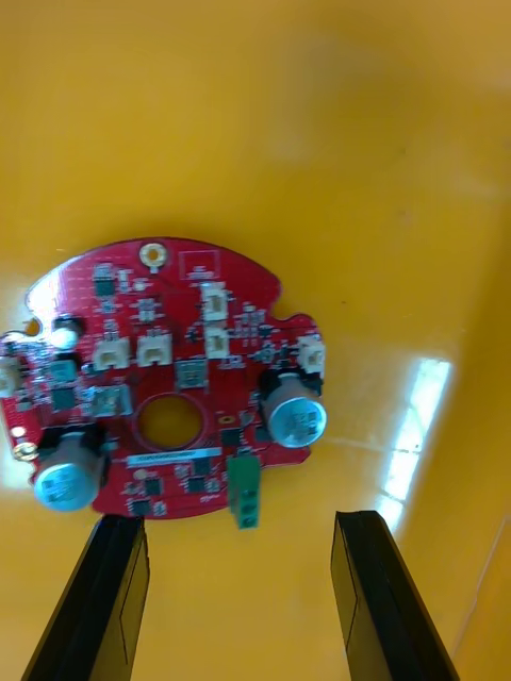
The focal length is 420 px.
How far is it from pixel (178, 298) over to the round red circuit board at (160, 372)? In centimeters, please. Roughly is fine. 2
If I'm looking through this camera, how far away is the round red circuit board at (160, 372)? In centimeters, please. Roughly is fine. 12
Would you say pixel (343, 305) sits under 20cm away from the camera? Yes.
How far away from the viewer does pixel (468, 602) sit? In centimeters, please. Roughly is fine. 17
Estimate depth: pixel (330, 227). In centimeters, please. Roughly is fine. 13
Looking at this photo, what's the depth of pixel (178, 298)? In centimeters, please. Roughly is fine. 11
What's the z-distance of pixel (345, 308) from the camera? In centimeters, please. Roughly is fine. 13
Camera distance of pixel (204, 436)? In centimeters, please. Roughly is fine. 13
